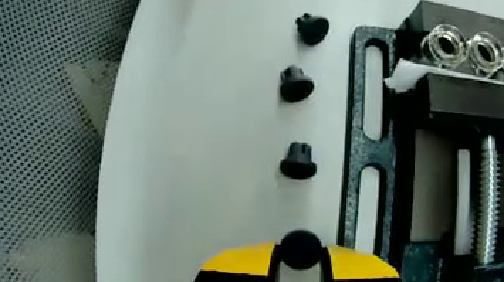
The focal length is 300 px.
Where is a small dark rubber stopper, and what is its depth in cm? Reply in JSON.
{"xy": [298, 166], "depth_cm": 14.5}
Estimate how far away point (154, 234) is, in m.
0.146
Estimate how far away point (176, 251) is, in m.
0.144
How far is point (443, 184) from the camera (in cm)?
13.0
